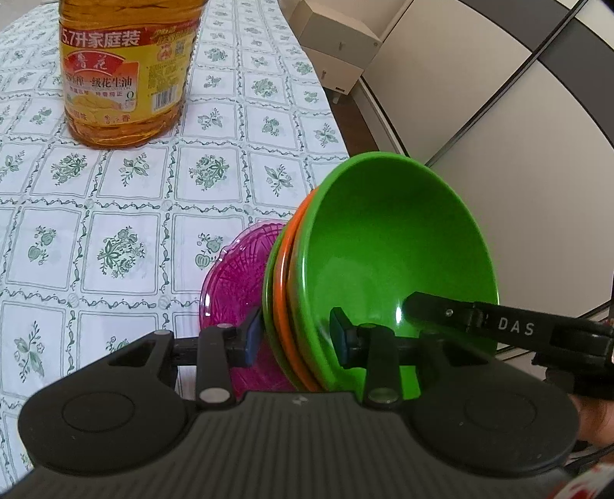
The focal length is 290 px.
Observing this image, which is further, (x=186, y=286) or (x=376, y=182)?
(x=186, y=286)

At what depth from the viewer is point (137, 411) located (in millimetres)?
49

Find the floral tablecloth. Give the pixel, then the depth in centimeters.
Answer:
(114, 184), 25.0 centimeters

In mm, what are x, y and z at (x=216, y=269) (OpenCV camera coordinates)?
(-68, 15, 210)

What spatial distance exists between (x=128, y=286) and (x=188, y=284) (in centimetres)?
5.6

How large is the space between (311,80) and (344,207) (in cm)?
43.6

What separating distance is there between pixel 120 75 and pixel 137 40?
0.040m

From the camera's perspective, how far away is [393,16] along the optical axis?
1267mm

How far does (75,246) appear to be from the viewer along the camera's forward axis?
0.205 meters

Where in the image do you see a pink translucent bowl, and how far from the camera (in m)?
(239, 292), 0.221 m

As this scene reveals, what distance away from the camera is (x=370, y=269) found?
7.78 inches

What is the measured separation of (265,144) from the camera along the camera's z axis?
36.4 cm

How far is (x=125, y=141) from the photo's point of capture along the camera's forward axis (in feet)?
0.882

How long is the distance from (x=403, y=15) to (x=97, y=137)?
1772 millimetres

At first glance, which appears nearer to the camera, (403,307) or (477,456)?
(477,456)

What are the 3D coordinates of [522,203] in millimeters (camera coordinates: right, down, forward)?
(784, -161, 822)

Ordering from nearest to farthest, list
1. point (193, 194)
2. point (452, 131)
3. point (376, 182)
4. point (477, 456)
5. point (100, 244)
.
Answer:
point (477, 456)
point (376, 182)
point (100, 244)
point (193, 194)
point (452, 131)

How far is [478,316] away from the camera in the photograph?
0.146 metres

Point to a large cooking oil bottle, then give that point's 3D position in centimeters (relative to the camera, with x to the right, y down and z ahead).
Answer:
(126, 68), at (-17.2, -17.2, 19.4)

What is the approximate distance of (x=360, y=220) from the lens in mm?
186
